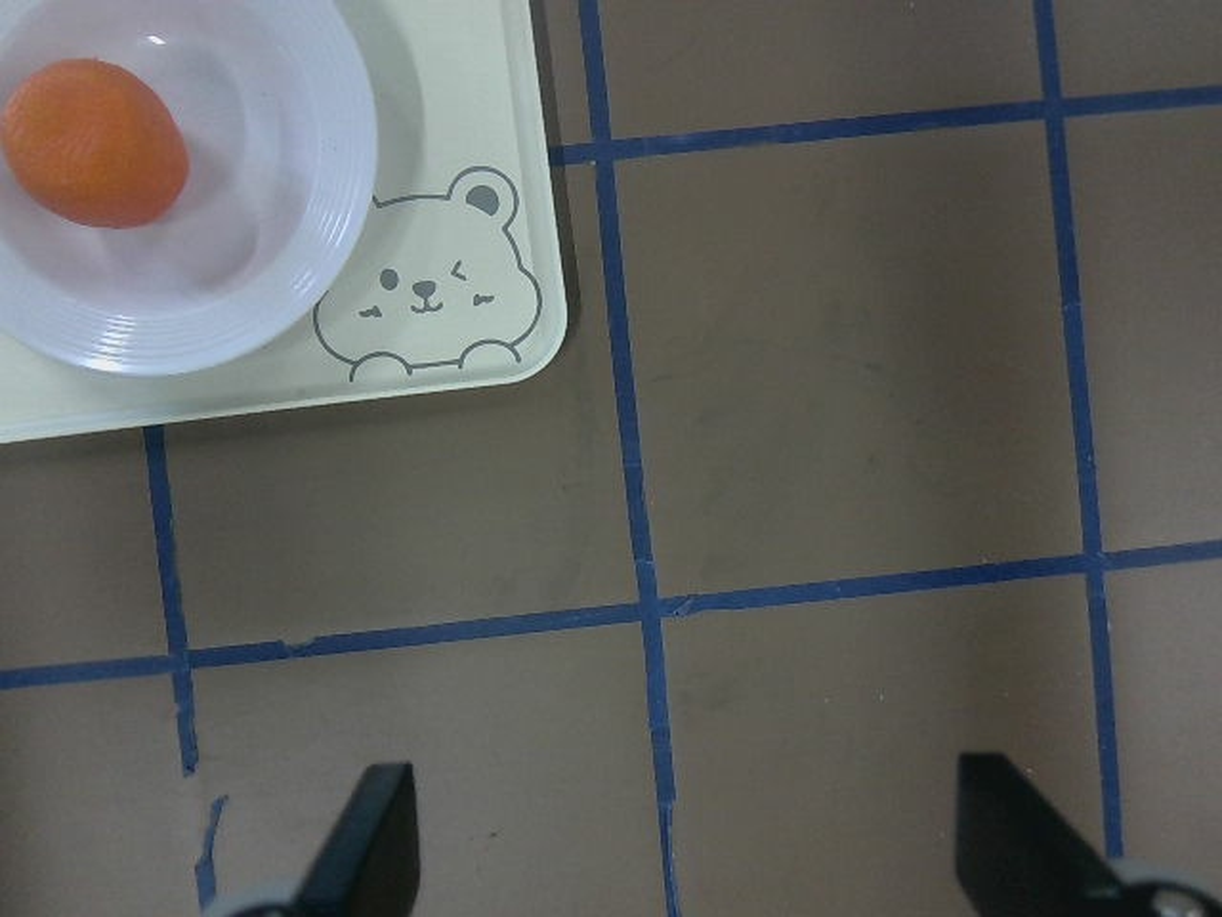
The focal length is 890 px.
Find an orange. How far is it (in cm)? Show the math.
Location: (90, 142)
Edge pixels: (40, 201), (150, 90)
Span in the image = sqrt((150 - 40)**2 + (201 - 90)**2) = 156 px
Real span ~ 7.0 cm
Depth = focal length * real span / span in the image = 890 * 7.0 / 156 = 39.9 cm
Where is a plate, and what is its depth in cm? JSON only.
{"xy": [260, 81], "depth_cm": 44.7}
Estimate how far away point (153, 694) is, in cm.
45.8
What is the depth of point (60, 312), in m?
0.44
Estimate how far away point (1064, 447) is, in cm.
46.9
